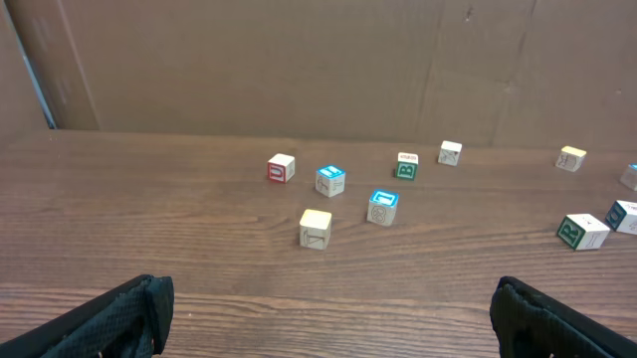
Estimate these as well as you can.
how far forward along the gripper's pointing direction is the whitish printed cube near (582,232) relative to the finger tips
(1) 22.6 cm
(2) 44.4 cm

1

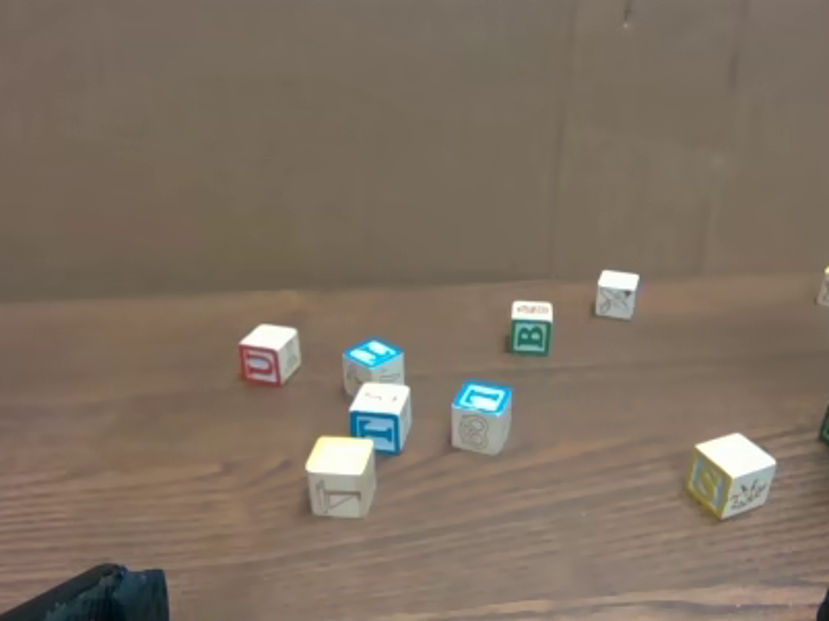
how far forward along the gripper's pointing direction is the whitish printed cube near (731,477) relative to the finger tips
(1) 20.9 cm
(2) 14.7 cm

1

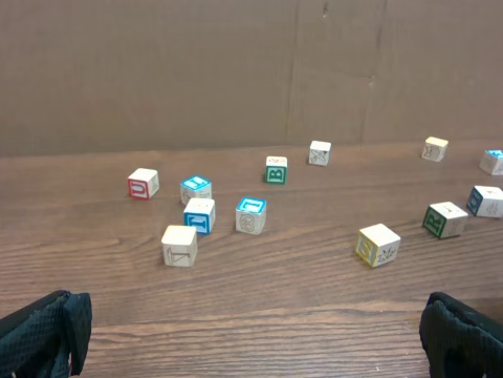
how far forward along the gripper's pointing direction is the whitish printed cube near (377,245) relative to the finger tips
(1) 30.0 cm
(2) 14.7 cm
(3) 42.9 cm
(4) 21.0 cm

4

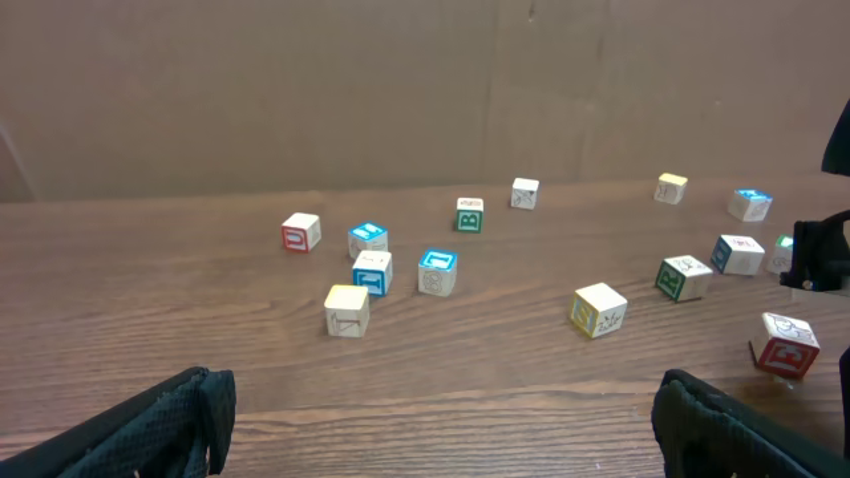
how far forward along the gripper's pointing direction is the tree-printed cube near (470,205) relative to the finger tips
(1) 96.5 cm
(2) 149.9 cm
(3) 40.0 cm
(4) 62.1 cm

3

